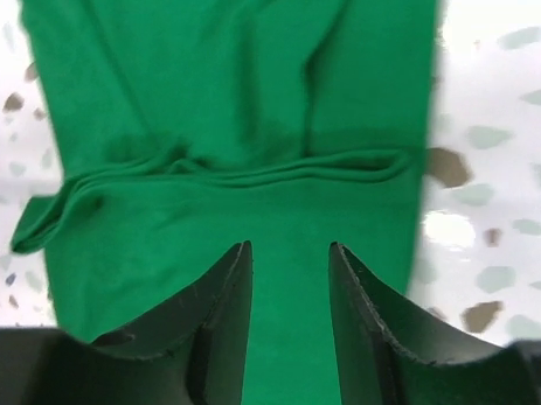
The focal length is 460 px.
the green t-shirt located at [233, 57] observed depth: 20.8 centimeters
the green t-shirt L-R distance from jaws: left: 2.6 centimeters
